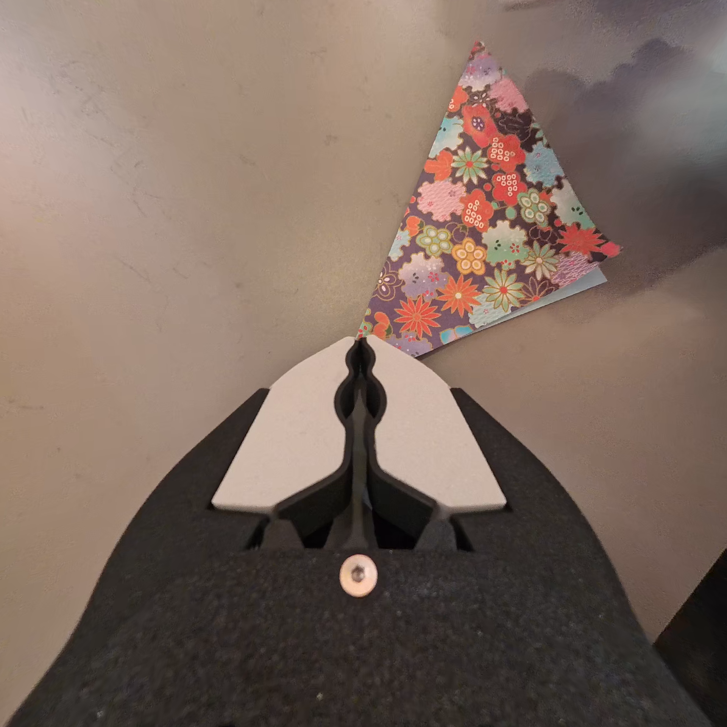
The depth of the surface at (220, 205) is 6 inches.
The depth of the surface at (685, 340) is 6 inches.
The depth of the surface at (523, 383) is 6 inches.
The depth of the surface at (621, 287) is 6 inches.
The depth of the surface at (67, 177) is 6 inches.
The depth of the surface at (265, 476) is 3 inches.
